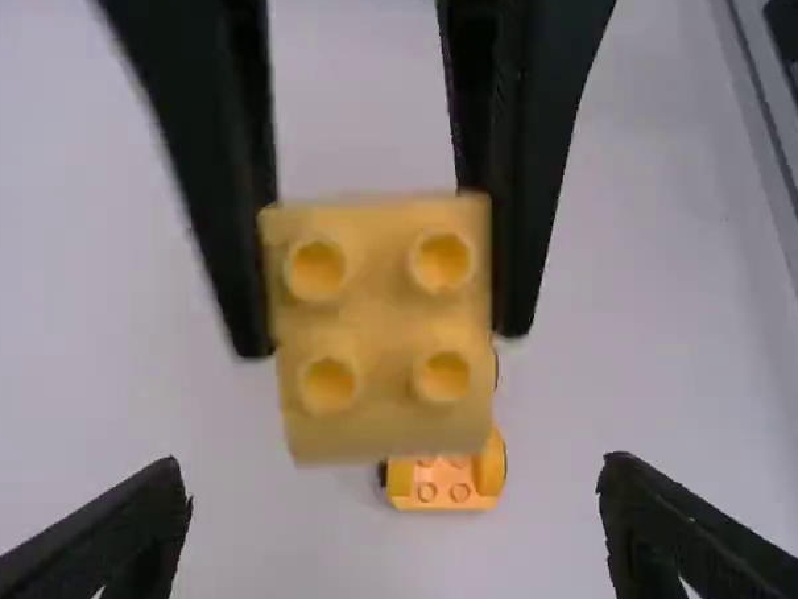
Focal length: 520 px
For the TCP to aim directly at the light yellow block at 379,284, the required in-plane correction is 0.2 cm left and 4.3 cm up.
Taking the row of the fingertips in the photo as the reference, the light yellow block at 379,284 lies above it.
